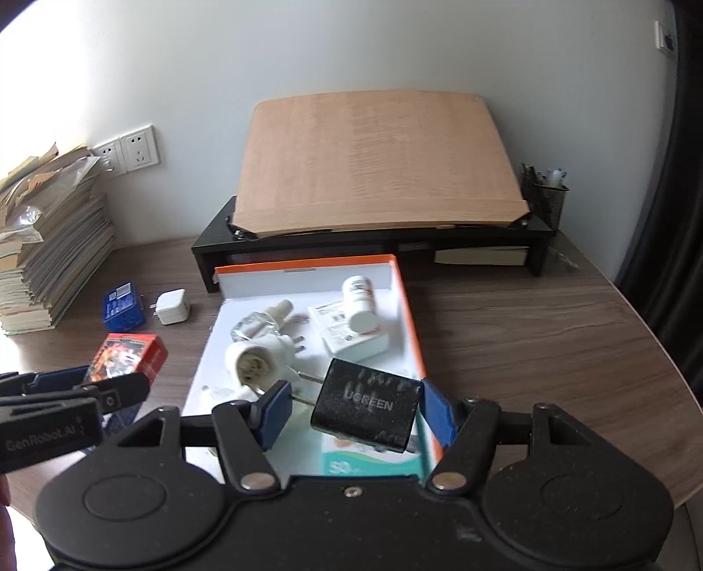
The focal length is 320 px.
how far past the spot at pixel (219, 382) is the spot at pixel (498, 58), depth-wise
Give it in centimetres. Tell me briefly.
My estimate is 9.4 centimeters.
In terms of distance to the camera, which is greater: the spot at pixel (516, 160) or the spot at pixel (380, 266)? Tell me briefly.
The farther one is the spot at pixel (516, 160).
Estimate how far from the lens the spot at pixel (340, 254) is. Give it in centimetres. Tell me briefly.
I'd say 41.3 centimeters.
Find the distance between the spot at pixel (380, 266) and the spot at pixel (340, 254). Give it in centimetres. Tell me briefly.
Roughly 5.6 centimeters in a straight line.
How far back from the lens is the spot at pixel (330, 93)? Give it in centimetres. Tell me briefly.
45.2 centimeters.
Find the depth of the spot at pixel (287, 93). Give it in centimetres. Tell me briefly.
I'd estimate 45.2 centimeters.
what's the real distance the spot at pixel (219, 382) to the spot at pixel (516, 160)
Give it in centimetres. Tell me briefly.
Close to 60.2 centimeters.
